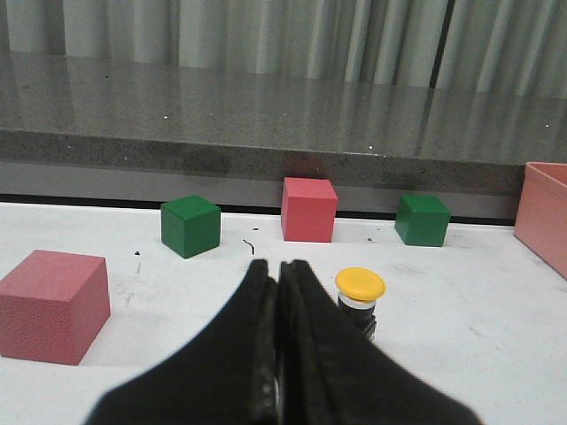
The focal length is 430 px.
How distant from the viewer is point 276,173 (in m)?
0.57

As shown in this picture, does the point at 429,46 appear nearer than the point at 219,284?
No

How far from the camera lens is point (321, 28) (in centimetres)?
110.0

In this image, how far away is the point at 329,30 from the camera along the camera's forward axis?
44.16 inches

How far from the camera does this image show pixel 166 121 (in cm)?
62.4

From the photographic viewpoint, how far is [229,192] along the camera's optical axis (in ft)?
1.92

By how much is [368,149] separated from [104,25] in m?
0.83

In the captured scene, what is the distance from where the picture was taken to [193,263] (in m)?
0.47

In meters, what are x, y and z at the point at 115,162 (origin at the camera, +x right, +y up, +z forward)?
(-0.214, 0.039, 0.554)

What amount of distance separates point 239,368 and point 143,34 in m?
1.16

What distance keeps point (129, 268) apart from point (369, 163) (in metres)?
0.32

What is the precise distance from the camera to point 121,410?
0.182 ft

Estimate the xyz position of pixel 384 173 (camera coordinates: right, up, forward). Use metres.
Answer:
(0.135, 0.026, 0.581)

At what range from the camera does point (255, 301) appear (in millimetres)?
95

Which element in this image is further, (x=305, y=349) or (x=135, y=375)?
(x=135, y=375)

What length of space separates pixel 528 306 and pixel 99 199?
1.723 ft

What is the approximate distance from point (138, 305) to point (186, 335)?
60mm

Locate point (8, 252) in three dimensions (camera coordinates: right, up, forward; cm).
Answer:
(-28.8, -6.3, 45.7)

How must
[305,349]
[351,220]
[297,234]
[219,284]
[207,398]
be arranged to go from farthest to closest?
1. [351,220]
2. [297,234]
3. [219,284]
4. [305,349]
5. [207,398]

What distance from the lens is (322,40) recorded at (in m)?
1.12

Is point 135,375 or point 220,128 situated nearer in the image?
point 135,375

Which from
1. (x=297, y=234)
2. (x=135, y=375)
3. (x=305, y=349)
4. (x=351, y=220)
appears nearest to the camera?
(x=305, y=349)

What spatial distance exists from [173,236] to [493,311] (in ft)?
1.12
